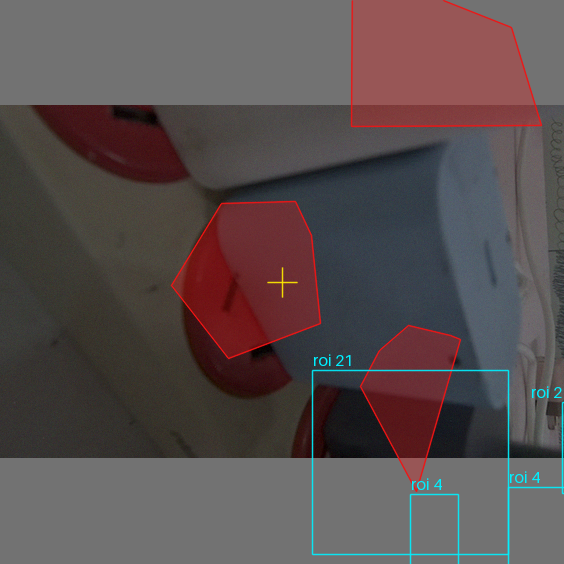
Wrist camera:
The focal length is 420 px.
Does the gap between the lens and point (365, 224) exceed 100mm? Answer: no
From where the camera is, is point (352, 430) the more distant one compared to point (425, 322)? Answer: yes
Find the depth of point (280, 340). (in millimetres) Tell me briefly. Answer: Point (280, 340) appears at a camera distance of 84mm.
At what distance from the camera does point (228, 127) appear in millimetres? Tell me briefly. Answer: Point (228, 127) appears at a camera distance of 65mm.
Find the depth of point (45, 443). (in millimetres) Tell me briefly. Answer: In this image, the depth of point (45, 443) is roughly 89mm.
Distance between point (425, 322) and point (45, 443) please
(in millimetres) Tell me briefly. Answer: Point (425, 322) and point (45, 443) sit about 74mm from each other.
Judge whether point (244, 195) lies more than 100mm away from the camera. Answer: no
